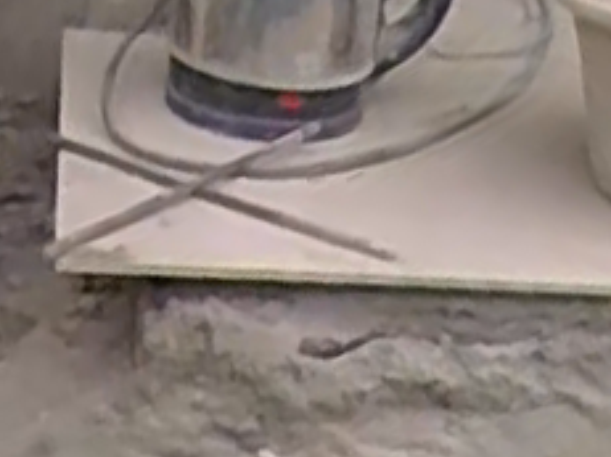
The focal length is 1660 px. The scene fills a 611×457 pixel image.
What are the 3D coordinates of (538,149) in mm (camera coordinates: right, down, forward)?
(183, -62, 1304)

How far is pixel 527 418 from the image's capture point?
1101mm

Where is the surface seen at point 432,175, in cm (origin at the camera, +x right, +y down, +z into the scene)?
(9.5, -3.9, 123.9)

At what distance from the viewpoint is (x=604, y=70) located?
118.4 cm

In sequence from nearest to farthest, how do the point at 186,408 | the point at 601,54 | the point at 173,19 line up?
the point at 186,408 → the point at 601,54 → the point at 173,19

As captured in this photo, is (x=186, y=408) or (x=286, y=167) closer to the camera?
(x=186, y=408)

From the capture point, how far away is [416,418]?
42.56 inches

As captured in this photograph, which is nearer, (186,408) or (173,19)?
(186,408)

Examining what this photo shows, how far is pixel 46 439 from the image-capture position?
1055 mm

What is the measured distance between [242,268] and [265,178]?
131 mm

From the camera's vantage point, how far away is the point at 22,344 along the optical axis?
1182 millimetres

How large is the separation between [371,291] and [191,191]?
14.7 cm

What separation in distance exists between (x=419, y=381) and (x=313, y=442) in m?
0.079

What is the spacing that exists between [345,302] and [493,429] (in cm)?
13.9

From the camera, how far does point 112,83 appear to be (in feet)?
4.133

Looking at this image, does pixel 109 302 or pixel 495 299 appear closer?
pixel 495 299

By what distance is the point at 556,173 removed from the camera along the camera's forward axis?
1.301m

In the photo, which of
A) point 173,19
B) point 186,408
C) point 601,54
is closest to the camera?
point 186,408

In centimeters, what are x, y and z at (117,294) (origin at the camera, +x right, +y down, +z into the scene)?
(-13.5, 4.8, 119.2)

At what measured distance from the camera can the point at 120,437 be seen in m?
1.037

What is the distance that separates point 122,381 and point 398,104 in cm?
36.5

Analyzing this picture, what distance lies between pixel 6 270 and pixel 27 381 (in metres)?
0.201

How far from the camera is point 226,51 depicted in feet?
4.119
